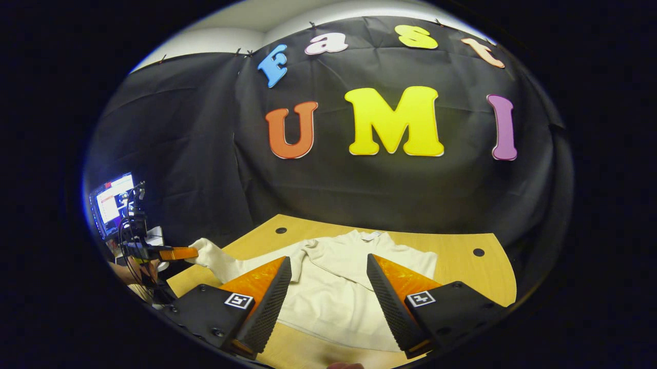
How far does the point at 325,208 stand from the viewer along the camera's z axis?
2.555 feet

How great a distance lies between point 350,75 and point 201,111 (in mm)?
917

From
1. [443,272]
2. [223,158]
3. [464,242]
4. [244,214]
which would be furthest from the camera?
[244,214]

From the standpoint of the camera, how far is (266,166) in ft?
2.820

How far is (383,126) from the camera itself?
551 mm

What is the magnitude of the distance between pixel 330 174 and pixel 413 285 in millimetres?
650

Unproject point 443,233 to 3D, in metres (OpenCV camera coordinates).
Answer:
(0.490, 0.219, 0.558)

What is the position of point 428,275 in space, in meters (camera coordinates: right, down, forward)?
(0.297, 0.297, 0.359)

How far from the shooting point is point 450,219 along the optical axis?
53.0cm

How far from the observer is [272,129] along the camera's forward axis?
2.553 ft

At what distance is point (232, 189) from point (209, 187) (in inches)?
6.41

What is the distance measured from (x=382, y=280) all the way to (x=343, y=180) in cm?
60.8

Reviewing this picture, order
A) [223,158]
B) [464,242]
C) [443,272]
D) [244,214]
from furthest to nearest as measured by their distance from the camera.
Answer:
[244,214], [223,158], [464,242], [443,272]

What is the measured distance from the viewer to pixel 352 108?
58.4 cm

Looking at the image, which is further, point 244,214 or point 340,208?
point 244,214

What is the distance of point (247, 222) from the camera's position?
38.59 inches

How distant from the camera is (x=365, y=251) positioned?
1.760 ft

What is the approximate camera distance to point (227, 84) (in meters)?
0.669

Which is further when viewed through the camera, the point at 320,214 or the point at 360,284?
the point at 320,214

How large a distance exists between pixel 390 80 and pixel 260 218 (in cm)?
112.8

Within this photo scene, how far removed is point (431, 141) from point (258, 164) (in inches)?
34.29

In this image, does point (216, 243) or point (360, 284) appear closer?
point (360, 284)

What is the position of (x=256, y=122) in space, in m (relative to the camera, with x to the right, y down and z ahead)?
(-0.405, -0.424, 0.794)
